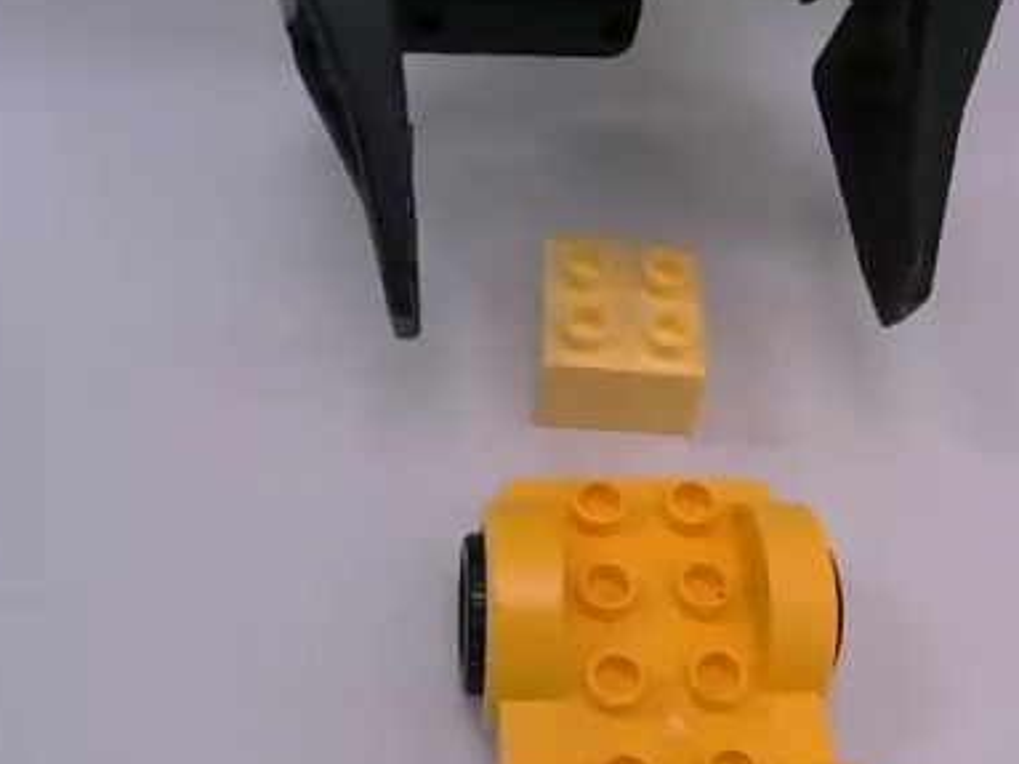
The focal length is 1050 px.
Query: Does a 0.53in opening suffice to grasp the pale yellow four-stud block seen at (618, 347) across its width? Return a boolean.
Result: false
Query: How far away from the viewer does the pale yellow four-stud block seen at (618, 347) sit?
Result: The depth is 20.4cm.
